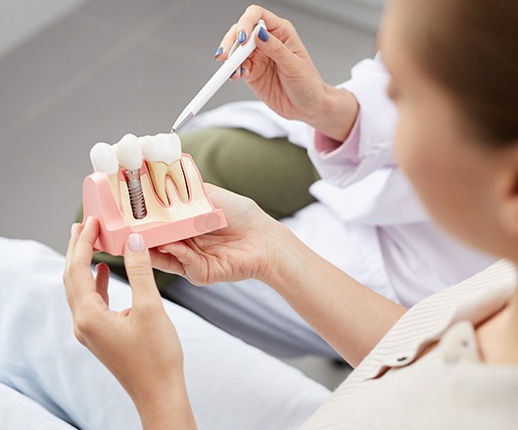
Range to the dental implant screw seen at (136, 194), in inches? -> 34.3 inches.
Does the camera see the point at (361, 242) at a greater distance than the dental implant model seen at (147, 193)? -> Yes.
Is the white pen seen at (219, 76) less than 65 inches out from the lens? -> Yes.
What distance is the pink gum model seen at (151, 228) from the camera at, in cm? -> 84.7 centimetres.
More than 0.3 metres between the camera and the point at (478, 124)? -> Yes.
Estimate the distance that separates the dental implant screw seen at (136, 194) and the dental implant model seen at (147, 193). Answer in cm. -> 1.4 centimetres.
